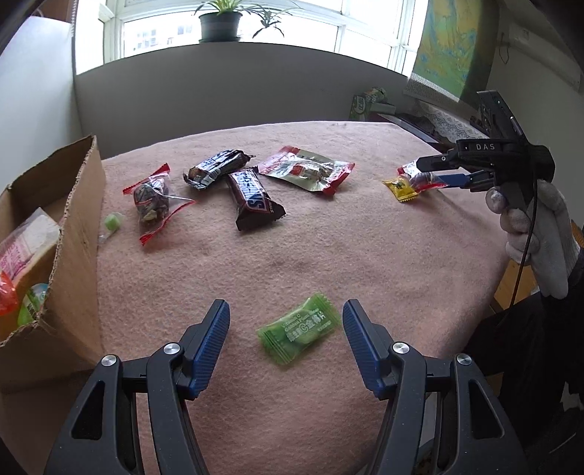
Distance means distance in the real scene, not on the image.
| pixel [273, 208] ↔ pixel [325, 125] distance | 305 mm |
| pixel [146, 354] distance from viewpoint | 97 mm |
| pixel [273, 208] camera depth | 187 mm |
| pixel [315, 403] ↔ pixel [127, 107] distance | 829 mm |
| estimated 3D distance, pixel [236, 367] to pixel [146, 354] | 53 mm |
